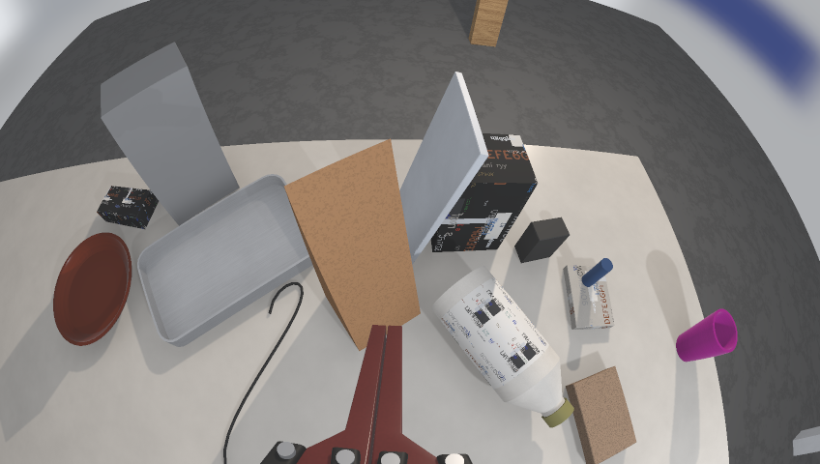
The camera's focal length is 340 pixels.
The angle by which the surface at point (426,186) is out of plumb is 12 deg.
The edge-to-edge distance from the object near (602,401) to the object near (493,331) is 22 mm.
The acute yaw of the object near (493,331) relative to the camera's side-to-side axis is 55 deg.
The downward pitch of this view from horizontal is 59 deg.
